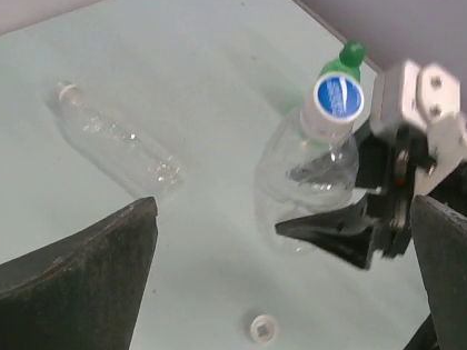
Turned upside down by a half turn, would the image show the bottle seen at x=112, y=143 in its right half? yes
Is it wrong to say the green cap seen at x=349, y=60 isn't to the left of the bottle seen at x=112, y=143? no
If a horizontal line sweeps down the photo from its top edge, which would it touch first, the bottle seen at x=112, y=143 or the green cap seen at x=349, y=60? the green cap
Which has less clearance from the photo's bottom edge, the green cap seen at x=349, y=60 or the bottle seen at x=112, y=143? the bottle
